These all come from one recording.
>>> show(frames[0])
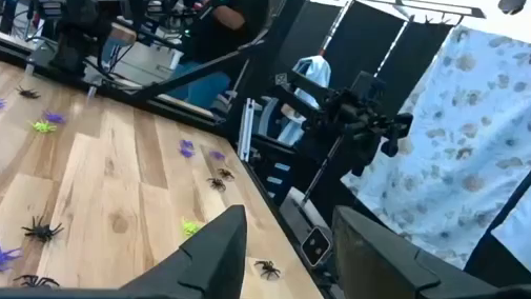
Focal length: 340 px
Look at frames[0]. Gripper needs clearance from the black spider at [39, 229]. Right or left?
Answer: right
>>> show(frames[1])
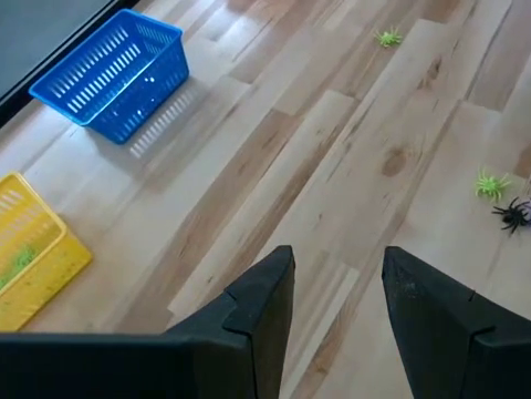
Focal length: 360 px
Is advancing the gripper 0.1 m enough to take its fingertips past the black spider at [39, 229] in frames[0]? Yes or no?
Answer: No.
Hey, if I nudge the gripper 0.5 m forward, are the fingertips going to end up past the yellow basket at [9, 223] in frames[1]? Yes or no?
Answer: Yes.
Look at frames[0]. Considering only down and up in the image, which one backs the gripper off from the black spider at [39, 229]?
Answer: up
